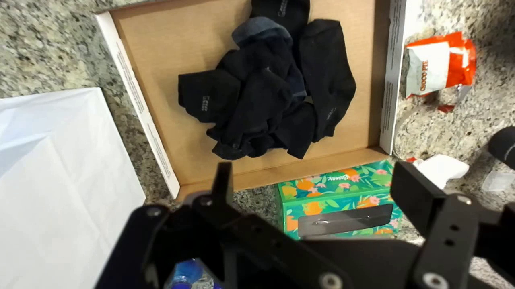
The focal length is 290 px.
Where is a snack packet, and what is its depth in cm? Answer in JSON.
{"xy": [442, 54], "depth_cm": 43.9}
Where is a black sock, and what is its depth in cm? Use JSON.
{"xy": [283, 12], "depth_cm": 40.1}
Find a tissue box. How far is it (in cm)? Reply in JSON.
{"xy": [336, 204], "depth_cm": 50.8}
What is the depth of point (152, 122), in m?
0.477
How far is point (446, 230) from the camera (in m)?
0.092
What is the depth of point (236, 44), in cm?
41.8
